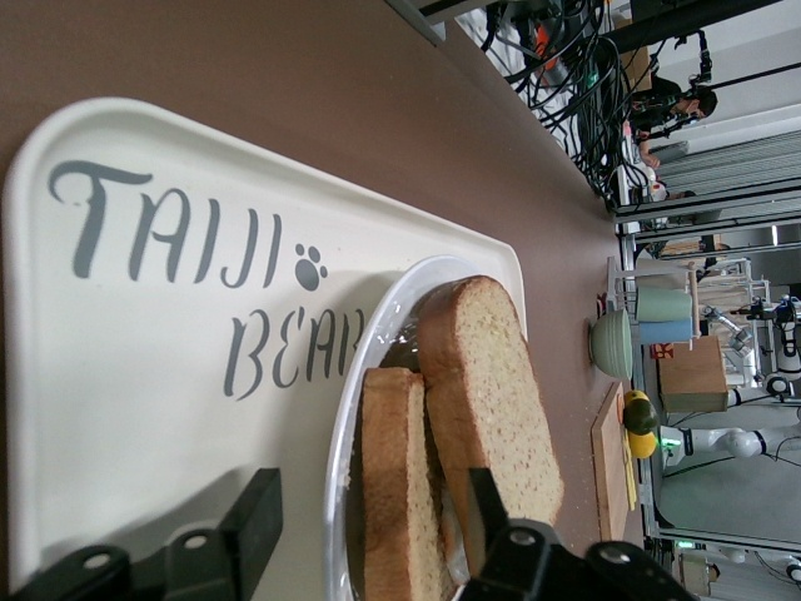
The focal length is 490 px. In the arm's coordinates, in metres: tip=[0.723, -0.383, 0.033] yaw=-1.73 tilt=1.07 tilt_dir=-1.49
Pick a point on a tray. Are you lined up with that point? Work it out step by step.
Tray: at (150, 374)
Where the gripper would land if lowered vertically: (343, 485)
Offset right in the image ≈ -0.059 m
Offset up in the image ≈ 0.040 m
Image right, in the arm's axes = (cos(yaw), sin(yaw)) = (cos(-1.73), sin(-1.73)) = (-0.159, -0.987)
Image up, in the arm's axes = (-sin(yaw), cos(yaw)) = (0.987, -0.159)
Move = offset right × image right + offset up × image up = -0.059 × (-0.159, -0.987) + 0.040 × (0.987, -0.159) = (0.049, 0.052) m
Target = tip + move = (0.723, -0.383) + (0.049, 0.052) = (0.772, -0.331) m
Distance to move = √(0.049² + 0.052²) = 0.071 m
Lined up (within 0.02 m)? 0.071 ≥ 0.02, so no
